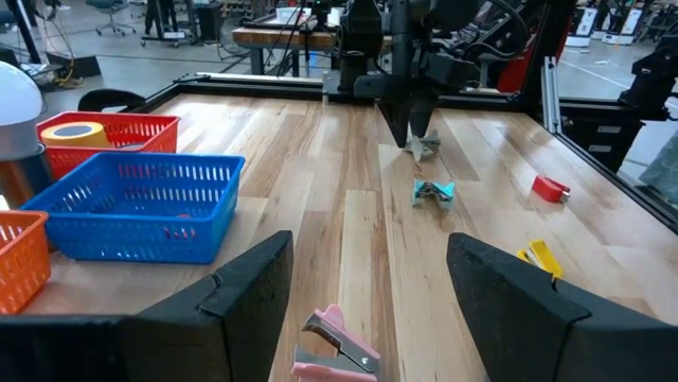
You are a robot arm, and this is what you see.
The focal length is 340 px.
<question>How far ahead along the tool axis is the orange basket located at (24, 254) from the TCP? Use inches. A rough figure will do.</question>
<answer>I'd say 5in.</answer>
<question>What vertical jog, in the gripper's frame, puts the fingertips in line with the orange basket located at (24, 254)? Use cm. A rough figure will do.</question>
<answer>It's 7cm down in the gripper's frame.</answer>
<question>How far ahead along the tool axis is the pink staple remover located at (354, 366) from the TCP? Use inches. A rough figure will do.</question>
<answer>I'd say 3in.</answer>
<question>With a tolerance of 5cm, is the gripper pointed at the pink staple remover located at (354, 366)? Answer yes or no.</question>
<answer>no</answer>
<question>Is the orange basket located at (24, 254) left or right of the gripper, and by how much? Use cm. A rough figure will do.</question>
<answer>That's 24cm to the left.</answer>
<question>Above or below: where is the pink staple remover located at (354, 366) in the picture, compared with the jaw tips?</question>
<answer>The pink staple remover located at (354, 366) appears below the jaw tips in the picture.</answer>
